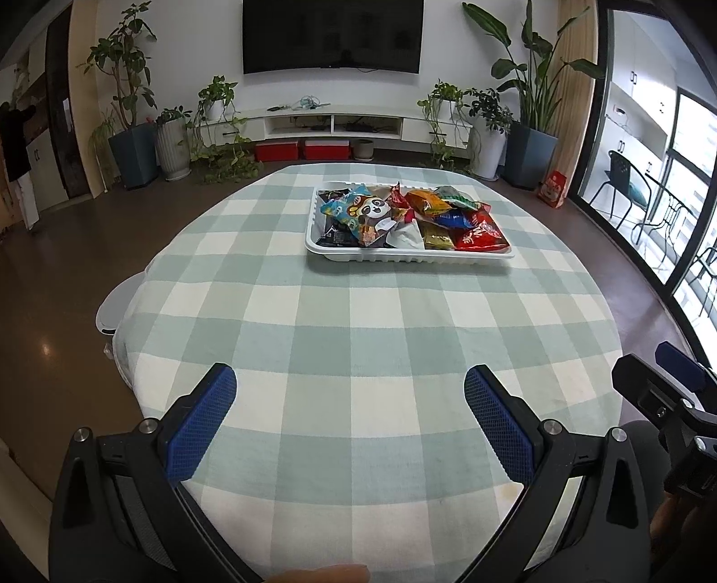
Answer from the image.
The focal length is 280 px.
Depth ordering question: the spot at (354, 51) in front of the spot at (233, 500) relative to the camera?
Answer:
No.
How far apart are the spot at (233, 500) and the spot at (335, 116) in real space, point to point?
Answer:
2.15 m.
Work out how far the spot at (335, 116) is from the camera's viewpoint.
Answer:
1.74 m.
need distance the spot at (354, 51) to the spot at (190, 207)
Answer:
1.62 m.
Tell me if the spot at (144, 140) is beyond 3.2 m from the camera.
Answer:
No.
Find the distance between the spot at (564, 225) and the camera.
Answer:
1.63 m.
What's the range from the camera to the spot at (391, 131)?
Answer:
1.85 m.
